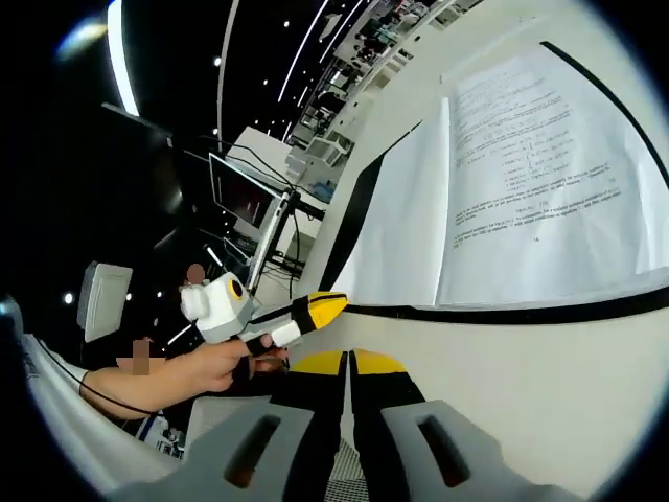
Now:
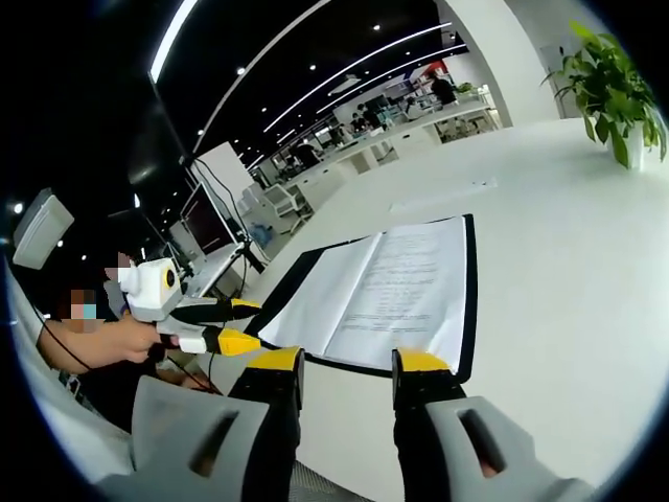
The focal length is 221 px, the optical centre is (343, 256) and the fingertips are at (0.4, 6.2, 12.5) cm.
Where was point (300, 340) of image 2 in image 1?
[389, 288]
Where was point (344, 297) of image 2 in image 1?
[438, 190]
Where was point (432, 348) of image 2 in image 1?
[650, 221]
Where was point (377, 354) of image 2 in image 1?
[547, 271]
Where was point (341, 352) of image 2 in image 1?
[473, 287]
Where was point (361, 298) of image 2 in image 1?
[468, 179]
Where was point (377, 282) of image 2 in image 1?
[484, 145]
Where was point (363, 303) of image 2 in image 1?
[476, 185]
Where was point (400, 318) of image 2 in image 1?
[561, 184]
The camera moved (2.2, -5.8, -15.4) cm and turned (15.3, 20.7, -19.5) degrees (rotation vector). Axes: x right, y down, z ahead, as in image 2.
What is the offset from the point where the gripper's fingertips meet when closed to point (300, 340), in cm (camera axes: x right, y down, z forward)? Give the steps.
In image 1: (389, 288)
Lens distortion: too large to triangulate
Estimated depth ≈ 34.6 cm
Right of the camera ≈ -7.2 cm
Down from the camera ≈ 14.1 cm
From the fingertips = (right, down, depth) − fingertips = (-7.2, 14.1, 34.6) − (0.4, 6.2, 12.5) = (-7.6, 7.9, 22.1) cm
Between the fingers? no
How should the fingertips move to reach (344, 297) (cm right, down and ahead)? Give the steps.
In image 1: (438, 190)
Lens distortion: too large to triangulate
Estimated depth ≈ 37.6 cm
Right of the camera ≈ 0.2 cm
Down from the camera ≈ 7.2 cm
From the fingertips = (right, down, depth) − fingertips = (0.2, 7.2, 37.6) − (0.4, 6.2, 12.5) = (-0.2, 1.0, 25.1) cm
Between the fingers? no
